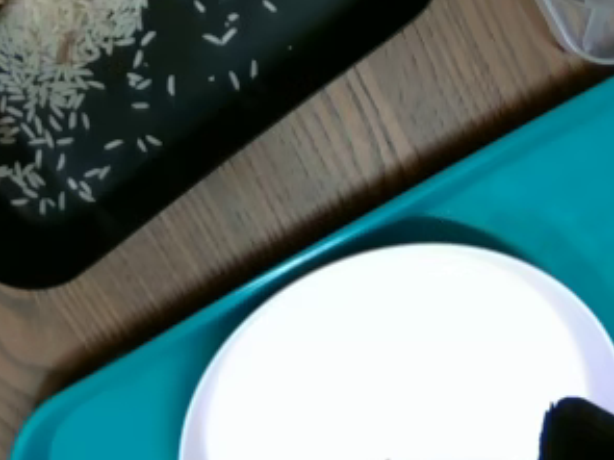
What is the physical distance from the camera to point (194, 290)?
10.76 inches

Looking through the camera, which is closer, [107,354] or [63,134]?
[63,134]

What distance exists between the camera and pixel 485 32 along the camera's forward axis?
264 mm

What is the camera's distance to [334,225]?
0.906 ft

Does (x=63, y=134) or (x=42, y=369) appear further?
(x=42, y=369)

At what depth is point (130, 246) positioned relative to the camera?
26.2cm

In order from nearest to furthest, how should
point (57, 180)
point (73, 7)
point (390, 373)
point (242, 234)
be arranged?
point (73, 7) < point (57, 180) < point (242, 234) < point (390, 373)

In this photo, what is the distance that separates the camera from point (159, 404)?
284 millimetres

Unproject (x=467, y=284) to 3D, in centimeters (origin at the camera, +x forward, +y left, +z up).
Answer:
(28.9, -6.4, -2.2)

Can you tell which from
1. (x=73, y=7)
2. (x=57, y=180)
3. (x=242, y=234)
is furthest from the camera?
(x=242, y=234)

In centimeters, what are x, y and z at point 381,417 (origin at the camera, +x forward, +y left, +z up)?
(30.3, -3.1, -8.0)

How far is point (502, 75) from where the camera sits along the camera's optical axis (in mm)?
271

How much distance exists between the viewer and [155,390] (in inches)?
11.07

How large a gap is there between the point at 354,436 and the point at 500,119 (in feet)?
0.480

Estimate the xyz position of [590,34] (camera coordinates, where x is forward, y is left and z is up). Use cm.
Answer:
(26.7, -10.7, 7.5)

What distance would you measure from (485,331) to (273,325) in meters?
0.090

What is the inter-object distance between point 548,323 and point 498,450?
0.208 ft

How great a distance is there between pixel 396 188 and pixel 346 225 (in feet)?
0.088

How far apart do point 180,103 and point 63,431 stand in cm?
14.7

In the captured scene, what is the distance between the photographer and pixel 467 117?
10.76 inches

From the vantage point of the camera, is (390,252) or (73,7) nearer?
(73,7)

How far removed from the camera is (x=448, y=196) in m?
0.279

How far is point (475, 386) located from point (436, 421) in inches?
0.91
